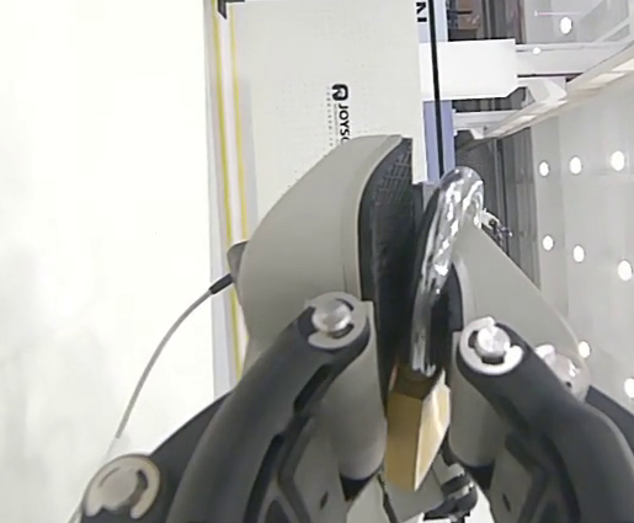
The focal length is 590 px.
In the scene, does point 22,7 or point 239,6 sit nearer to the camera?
point 22,7

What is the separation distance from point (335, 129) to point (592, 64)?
13.894 ft

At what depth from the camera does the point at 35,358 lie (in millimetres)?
354

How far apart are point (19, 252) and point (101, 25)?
0.577 feet

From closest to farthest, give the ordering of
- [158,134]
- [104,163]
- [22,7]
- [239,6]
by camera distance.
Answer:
[22,7] → [104,163] → [158,134] → [239,6]

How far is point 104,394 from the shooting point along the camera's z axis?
0.440 m

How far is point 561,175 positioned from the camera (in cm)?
715.2

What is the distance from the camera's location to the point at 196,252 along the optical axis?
2.087ft

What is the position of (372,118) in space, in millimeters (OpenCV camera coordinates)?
(303, -793, 3224)

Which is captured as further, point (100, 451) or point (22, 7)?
point (100, 451)

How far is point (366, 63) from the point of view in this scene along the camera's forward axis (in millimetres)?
3188

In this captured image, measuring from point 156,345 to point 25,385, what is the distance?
0.192 m

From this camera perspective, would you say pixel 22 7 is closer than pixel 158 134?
Yes

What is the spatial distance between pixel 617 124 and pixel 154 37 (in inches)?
268.82

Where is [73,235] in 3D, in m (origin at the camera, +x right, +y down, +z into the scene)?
(-0.147, -0.017, 0.389)

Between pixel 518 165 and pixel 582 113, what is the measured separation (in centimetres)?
117.6

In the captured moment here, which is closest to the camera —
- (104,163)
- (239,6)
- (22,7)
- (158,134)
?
(22,7)

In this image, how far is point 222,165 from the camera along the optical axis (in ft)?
10.754

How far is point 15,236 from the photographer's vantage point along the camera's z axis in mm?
332

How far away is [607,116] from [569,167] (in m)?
0.905

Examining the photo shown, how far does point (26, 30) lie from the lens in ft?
1.084

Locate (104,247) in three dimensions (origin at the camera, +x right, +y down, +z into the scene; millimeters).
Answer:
(-143, -10, 431)

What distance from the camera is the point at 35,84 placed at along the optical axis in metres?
0.341
